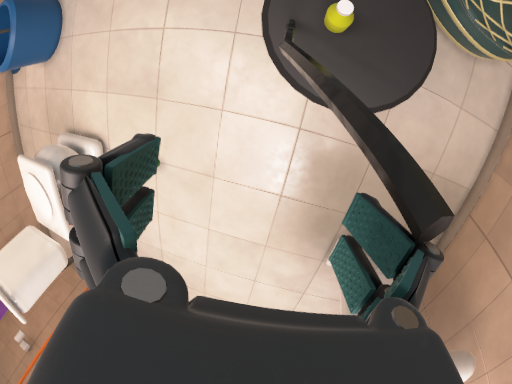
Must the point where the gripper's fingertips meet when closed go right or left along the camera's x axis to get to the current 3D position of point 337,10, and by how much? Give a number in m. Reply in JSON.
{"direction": "right", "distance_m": 0.143}

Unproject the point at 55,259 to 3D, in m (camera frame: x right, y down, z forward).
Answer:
(-1.037, 0.349, 0.901)

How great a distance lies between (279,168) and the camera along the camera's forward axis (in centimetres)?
100.9

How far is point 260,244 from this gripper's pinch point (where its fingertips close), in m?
1.149

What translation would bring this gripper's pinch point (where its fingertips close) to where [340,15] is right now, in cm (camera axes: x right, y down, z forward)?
(15.3, -32.7, 20.4)

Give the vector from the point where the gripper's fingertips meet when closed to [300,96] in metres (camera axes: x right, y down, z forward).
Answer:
(0.167, -0.366, 0.713)

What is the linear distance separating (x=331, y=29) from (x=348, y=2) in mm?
135

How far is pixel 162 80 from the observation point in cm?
90.7

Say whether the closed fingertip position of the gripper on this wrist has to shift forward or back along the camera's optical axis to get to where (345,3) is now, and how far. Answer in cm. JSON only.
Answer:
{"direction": "forward", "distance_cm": 17.1}

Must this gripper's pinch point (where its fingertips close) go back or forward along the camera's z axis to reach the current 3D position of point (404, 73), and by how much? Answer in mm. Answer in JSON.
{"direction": "forward", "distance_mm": 328}

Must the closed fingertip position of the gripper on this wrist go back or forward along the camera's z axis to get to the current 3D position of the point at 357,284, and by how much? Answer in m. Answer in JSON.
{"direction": "back", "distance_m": 0.020}

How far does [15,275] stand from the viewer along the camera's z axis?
68.9 centimetres

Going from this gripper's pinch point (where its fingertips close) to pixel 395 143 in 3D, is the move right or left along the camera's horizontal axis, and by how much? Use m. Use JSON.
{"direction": "right", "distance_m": 0.069}

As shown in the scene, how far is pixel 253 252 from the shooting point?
128.7 centimetres

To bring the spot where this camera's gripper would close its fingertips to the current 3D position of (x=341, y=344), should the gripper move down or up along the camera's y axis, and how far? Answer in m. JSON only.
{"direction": "down", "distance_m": 0.018}

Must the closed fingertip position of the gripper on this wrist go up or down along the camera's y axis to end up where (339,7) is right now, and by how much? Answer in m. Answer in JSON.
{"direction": "up", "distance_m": 0.322}

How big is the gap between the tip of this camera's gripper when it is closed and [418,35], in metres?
0.613

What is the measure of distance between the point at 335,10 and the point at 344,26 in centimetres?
4.9

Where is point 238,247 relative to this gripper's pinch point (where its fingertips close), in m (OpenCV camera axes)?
(-0.096, 0.297, 1.162)

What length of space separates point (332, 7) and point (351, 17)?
4.1 cm
